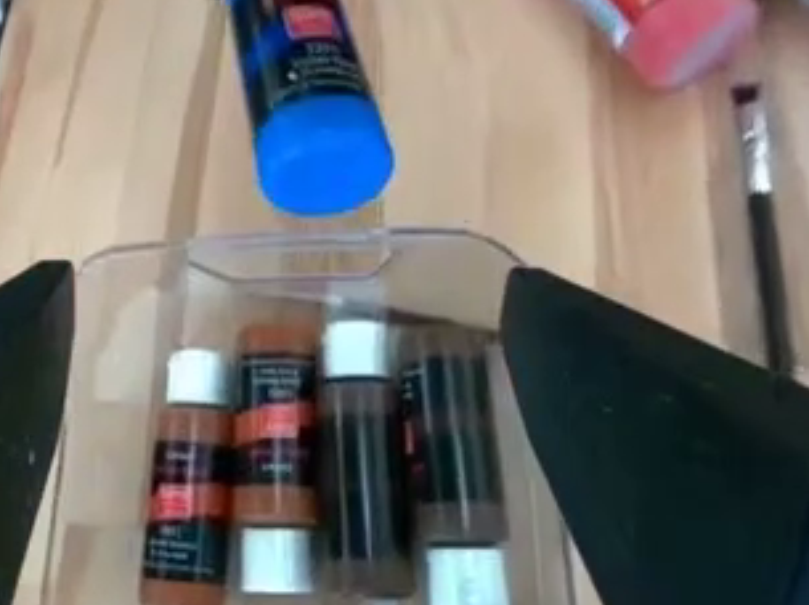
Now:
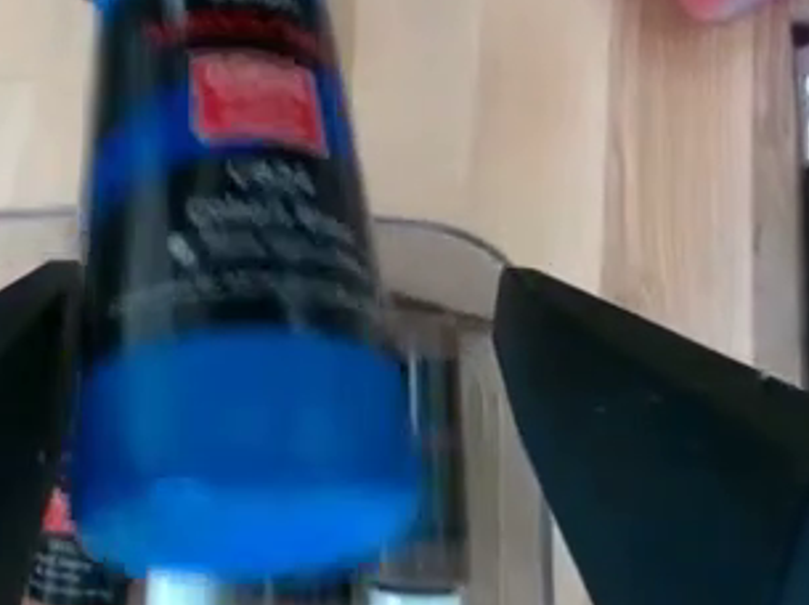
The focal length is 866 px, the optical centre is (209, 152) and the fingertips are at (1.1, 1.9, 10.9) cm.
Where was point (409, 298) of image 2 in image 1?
[425, 316]
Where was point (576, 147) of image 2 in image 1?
[570, 192]
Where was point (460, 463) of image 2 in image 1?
[494, 441]
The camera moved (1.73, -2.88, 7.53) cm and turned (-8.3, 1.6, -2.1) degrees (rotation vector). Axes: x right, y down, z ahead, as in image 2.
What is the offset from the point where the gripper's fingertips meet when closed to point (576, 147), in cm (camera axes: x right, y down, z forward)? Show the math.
Match in image 1: (570, 192)
Lens distortion: small
Corrected for the turn = (570, 192) rotated by (8.3, -1.6, 2.1) degrees = (543, 79)
Disparity in y = 79 - 147 = -68 px
Pixels from centre = 79 - 152 = -73 px
Depth = (focal length × move down - pixels from centre × move ahead) / disparity = (866 × (-2.88) - (-73) × 7.53) / (-68) = (-2494.08 - (-549.69)) / (-68) = -1944.39 / (-68) = 28.6 cm
Right of the camera = (x - centre x) × depth / focal length = (576 - 209) × 28.6 / 866 = 12.1 cm
Down from the camera = (y - centre y) × depth / focal length = (147 - 152) × 28.6 / 866 = -0.2 cm
From the fingertips = (right, down, depth) - fingertips = (12.1, -0.2, 28.6) - (1.1, 1.9, 10.9) = (11.0, -2.1, 17.7) cm
Between the fingers? no
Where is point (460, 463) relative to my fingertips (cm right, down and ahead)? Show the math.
Match in image 1: (494, 441)
Lens distortion: small
Corrected for the turn = (494, 441) rotated by (8.3, -1.6, 2.1) degrees = (449, 315)
Disparity in y = 315 - 463 = -148 px
Pixels from centre = 315 - 152 = 163 px
Depth = (focal length × move down - pixels from centre × move ahead) / disparity = (866 × (-2.88) - 163 × 7.53) / (-148) = (-2494.08 - 1227.39) / (-148) = -3721.47 / (-148) = 25.1 cm
Right of the camera = (x - centre x) × depth / focal length = (460 - 209) × 25.1 / 866 = 7.3 cm
Down from the camera = (y - centre y) × depth / focal length = (463 - 152) × 25.1 / 866 = 9.0 cm
From the fingertips = (right, down, depth) - fingertips = (7.3, 9.0, 25.1) - (1.1, 1.9, 10.9) = (6.2, 7.1, 14.2) cm
Between the fingers? no
